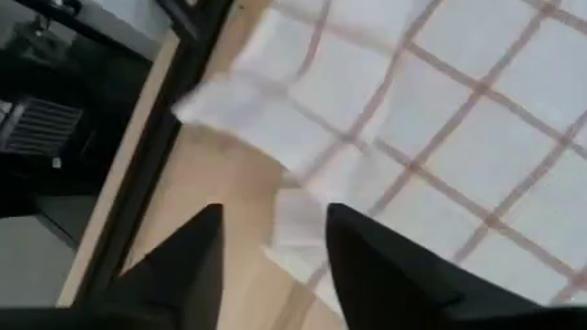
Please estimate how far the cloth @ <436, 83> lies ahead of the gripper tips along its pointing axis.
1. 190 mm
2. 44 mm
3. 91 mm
1. 190 mm
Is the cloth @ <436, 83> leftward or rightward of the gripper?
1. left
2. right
2. right
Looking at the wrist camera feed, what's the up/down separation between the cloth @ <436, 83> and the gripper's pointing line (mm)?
Up 2 mm.
